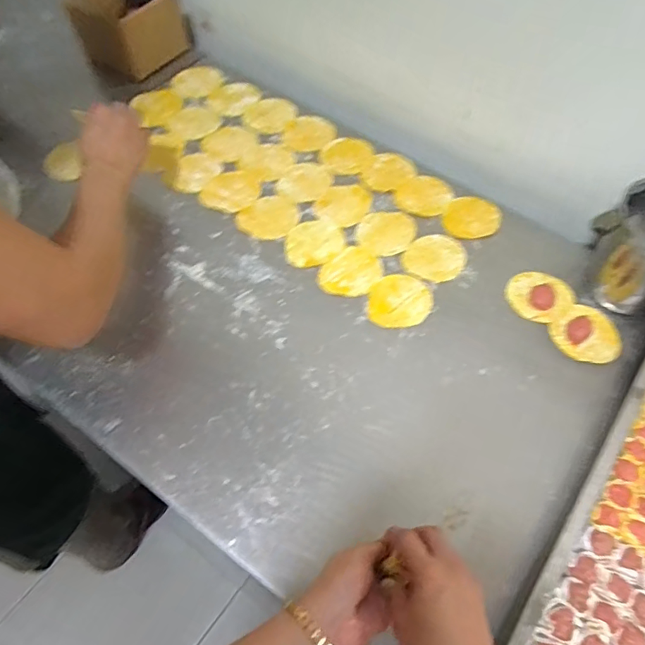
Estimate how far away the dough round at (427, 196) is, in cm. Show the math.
Edges: (392, 194), (454, 194)
True size ~ 9.4 cm
Apparent size = 454 - 392 = 62 px
Focal length ~ 500 px
Distance from the camera = focal length * true size / apparent size = 500 * 9.4 / 62 = 75.8 cm
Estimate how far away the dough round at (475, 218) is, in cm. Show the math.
Edges: (441, 218), (502, 218)
True size ~ 9.0 cm
Apparent size = 502 - 441 = 61 px
Distance from the camera = focal length * true size / apparent size = 500 * 9.0 / 61 = 73.8 cm
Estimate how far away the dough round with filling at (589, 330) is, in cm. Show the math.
Edges: (548, 333), (619, 334)
True size ~ 9.3 cm
Apparent size = sqrt((619 - 548)**2 + (334 - 333)**2) = 71 px
Distance from the camera = focal length * true size / apparent size = 500 * 9.3 / 71 = 65.5 cm
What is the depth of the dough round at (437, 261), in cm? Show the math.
Edges: (400, 258), (467, 258)
True size ~ 9.4 cm
Apparent size = 467 - 400 = 67 px
Distance from the camera = focal length * true size / apparent size = 500 * 9.4 / 67 = 70.1 cm
